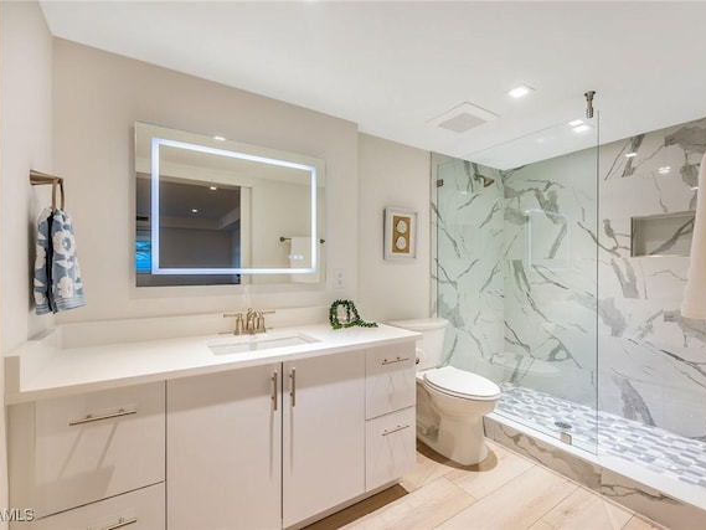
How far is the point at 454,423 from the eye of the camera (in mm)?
2089

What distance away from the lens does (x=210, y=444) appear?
1.24m

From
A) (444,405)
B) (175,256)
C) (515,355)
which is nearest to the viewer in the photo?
(175,256)

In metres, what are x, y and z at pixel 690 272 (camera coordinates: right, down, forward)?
(1.18, 0.03, 1.15)

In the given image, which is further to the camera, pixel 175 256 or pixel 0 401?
pixel 175 256

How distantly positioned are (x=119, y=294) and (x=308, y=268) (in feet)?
3.27

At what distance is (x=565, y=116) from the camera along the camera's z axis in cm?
218

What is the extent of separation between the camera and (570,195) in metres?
2.63

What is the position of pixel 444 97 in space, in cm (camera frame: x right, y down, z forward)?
(54, -100, 191)

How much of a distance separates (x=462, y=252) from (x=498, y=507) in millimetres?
1856

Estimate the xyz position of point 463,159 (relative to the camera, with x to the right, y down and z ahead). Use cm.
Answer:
(100, -96, 293)

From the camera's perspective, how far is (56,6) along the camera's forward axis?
1.22 meters

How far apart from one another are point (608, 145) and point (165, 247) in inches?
131

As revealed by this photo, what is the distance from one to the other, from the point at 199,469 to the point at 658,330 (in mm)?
3091

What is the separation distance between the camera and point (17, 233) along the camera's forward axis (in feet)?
3.41

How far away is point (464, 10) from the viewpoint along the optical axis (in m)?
1.26

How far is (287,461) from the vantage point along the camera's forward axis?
1.41m

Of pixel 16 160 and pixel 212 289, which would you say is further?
pixel 212 289

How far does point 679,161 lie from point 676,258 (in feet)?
2.25

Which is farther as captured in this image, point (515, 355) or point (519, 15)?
point (515, 355)

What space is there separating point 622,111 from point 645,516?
2323 millimetres

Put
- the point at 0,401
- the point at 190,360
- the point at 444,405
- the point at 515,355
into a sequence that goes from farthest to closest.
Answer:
the point at 515,355
the point at 444,405
the point at 190,360
the point at 0,401

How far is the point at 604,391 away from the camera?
2626 millimetres
